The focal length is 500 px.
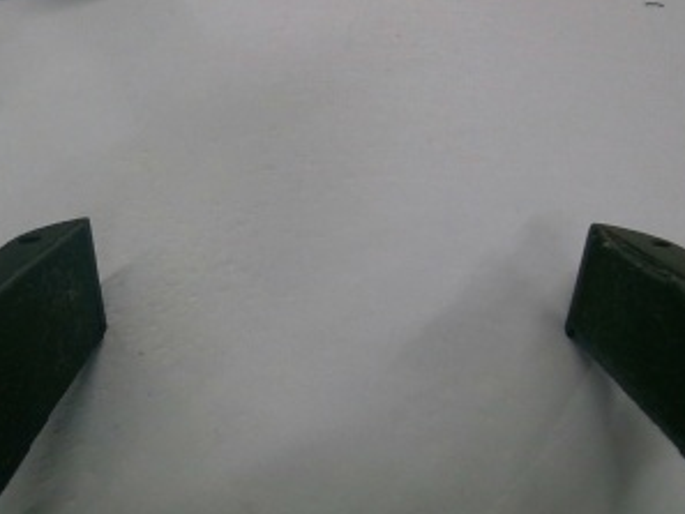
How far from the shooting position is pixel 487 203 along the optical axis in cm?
11.3

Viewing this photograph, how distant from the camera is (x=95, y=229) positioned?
0.102m

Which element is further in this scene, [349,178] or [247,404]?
[349,178]

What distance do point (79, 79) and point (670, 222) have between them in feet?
0.462

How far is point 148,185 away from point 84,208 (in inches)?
0.57

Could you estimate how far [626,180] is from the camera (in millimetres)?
119

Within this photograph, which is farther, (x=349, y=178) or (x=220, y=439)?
(x=349, y=178)

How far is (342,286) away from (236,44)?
2.77 inches

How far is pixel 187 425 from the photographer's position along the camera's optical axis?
0.088m

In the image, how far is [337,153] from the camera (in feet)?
0.378

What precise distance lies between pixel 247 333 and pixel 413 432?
3.6 cm

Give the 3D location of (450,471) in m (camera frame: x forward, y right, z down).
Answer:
(0.090, 0.019, 0.038)

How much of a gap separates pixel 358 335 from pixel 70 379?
0.168ft

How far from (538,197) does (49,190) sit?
108 mm

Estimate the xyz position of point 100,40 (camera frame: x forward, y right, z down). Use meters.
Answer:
(0.123, -0.062, -0.055)

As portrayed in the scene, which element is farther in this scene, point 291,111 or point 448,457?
point 291,111

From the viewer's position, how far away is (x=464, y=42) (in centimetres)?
13.3

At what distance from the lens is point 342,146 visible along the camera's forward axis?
116mm

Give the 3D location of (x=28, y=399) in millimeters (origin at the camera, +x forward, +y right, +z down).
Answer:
(65, -43, 19)

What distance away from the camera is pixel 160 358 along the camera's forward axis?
92mm

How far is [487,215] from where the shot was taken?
0.112 m
